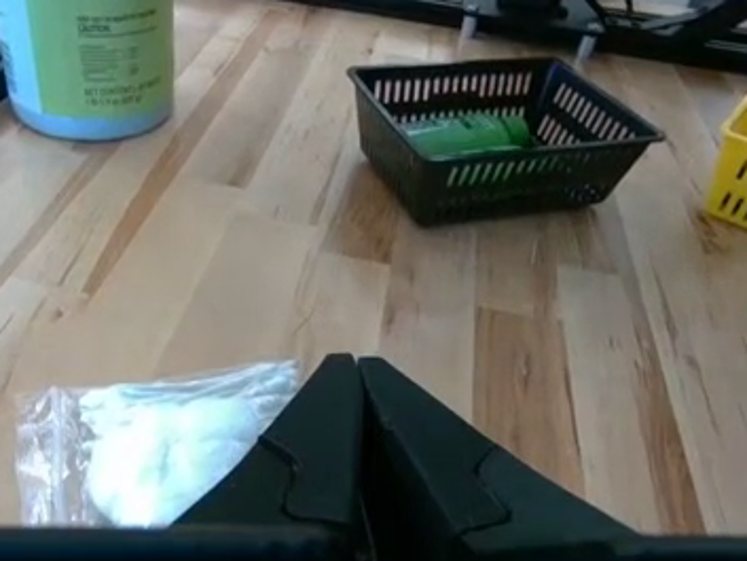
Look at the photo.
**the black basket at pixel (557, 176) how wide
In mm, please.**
About 169 mm.

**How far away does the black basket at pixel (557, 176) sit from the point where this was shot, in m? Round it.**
About 0.39 m.

